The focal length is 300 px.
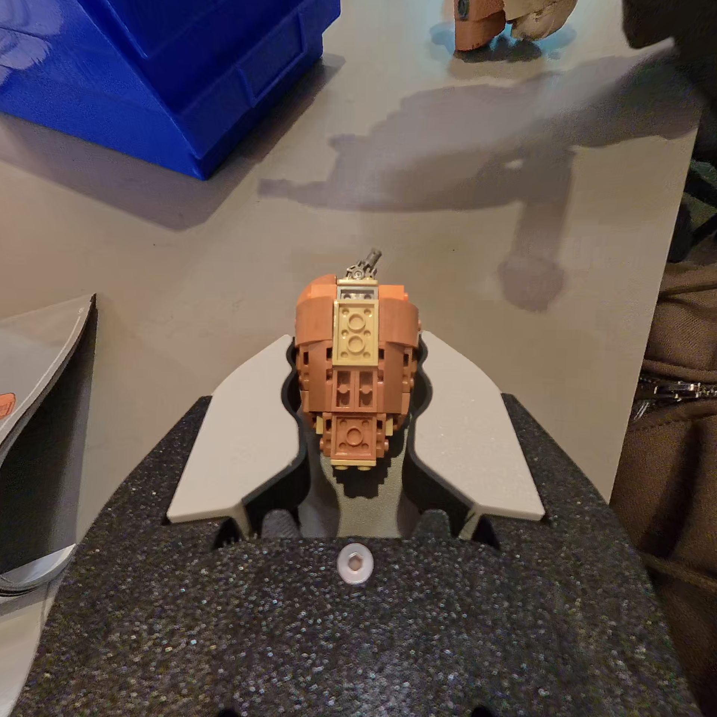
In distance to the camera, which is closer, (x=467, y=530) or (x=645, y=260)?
(x=467, y=530)

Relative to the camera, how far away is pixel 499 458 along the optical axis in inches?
2.83

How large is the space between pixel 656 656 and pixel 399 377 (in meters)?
0.08

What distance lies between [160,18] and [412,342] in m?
0.20

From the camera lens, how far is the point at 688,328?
15.7 centimetres

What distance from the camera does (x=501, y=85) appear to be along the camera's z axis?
252 mm

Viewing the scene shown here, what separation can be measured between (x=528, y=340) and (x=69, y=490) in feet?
0.82

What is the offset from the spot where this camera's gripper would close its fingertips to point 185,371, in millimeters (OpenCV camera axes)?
(-97, 17, 26)

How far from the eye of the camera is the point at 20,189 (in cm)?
23.8

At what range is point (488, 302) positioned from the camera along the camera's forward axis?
0.575 ft

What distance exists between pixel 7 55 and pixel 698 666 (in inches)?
18.60

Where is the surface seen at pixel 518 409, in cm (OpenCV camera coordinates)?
(4.6, 1.4, 8.6)

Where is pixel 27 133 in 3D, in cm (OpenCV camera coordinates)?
(-29.3, -19.9, 26.6)

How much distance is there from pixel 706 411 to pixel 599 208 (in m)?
0.14

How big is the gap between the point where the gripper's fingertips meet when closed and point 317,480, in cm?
7.1

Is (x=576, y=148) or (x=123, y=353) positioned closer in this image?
(x=123, y=353)

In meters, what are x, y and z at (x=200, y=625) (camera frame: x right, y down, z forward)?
(-0.023, 0.038, 0.043)

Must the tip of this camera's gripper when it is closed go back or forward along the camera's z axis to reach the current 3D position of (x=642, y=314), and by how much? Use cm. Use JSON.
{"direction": "forward", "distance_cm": 2.2}

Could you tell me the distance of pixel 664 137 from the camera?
216 mm

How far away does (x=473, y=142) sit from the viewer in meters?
0.23

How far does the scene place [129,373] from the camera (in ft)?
0.56

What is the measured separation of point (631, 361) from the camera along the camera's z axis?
0.16 meters

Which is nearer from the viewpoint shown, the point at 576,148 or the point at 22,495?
the point at 22,495

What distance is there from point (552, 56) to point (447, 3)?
0.450 ft

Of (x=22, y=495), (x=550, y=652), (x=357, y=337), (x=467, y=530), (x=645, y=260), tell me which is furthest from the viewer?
(x=645, y=260)

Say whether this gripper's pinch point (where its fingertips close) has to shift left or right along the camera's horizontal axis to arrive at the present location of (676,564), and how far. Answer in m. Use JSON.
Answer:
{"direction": "right", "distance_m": 0.118}

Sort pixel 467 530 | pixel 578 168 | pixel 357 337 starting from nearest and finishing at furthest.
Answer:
pixel 467 530 < pixel 357 337 < pixel 578 168
